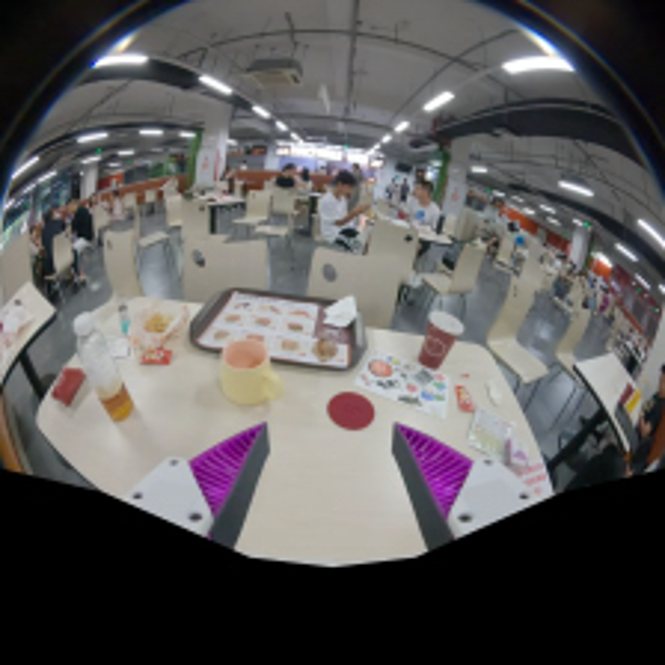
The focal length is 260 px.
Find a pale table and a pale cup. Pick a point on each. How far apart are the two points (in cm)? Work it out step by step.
Pale table: at (313, 491), depth ≈ 33.2 cm
Pale cup: at (247, 372), depth ≈ 40.2 cm
Difference across the image ≈ 20.2 cm
Depth difference = 40.2 - 33.2 = 7.0 cm
Total distance = √(difference across the image² + depth difference²) = √(20.2² + 7.0²) = 21.4 cm
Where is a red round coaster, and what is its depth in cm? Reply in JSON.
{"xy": [351, 411], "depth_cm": 47.3}
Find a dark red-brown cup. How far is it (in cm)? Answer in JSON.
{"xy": [437, 345], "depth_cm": 57.1}
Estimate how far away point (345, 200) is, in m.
2.411
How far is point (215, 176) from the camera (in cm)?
591.8
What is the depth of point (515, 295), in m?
1.275
